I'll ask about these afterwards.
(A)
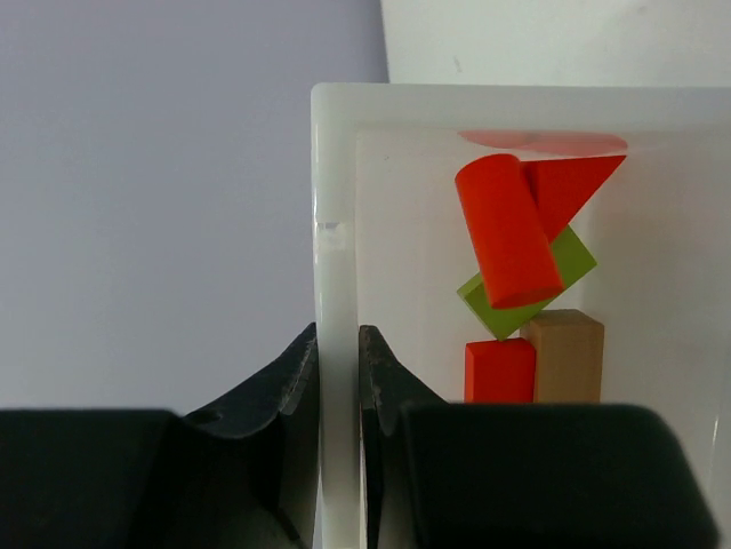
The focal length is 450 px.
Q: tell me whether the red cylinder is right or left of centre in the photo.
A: right
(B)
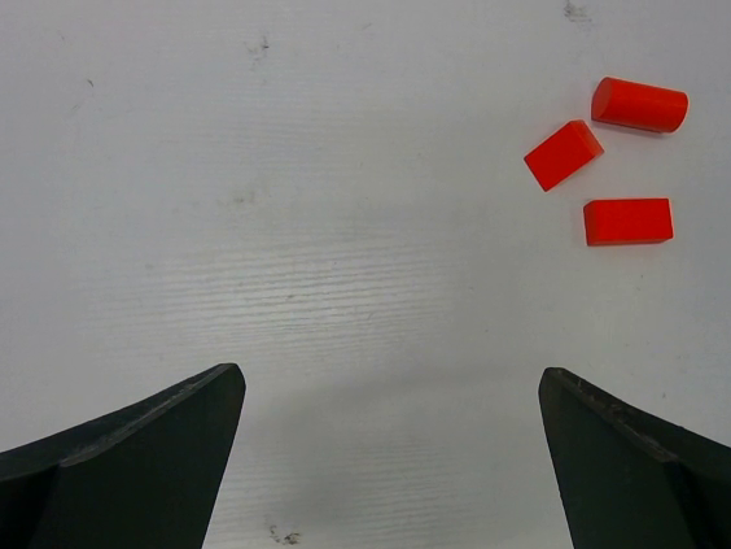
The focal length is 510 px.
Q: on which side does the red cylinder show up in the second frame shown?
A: right
